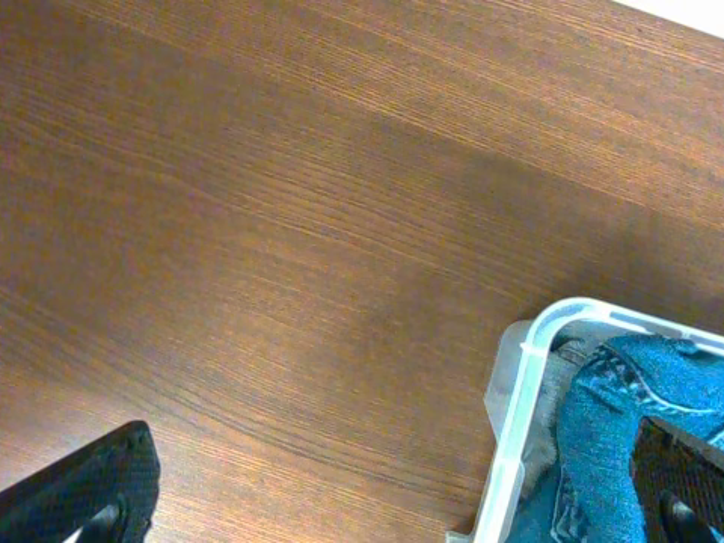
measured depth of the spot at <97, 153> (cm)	39.5
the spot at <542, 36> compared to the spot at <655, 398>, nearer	spot at <655, 398>
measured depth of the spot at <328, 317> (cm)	38.0
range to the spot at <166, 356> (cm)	38.6
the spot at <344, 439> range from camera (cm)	37.6
